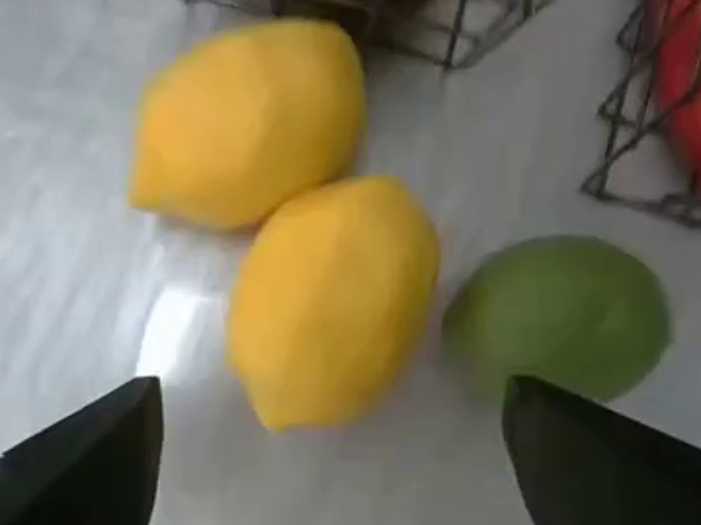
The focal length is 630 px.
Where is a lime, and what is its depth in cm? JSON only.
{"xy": [557, 317], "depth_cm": 15.4}
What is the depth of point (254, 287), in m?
0.156
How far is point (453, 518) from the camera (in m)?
0.191
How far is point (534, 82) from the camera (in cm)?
20.6
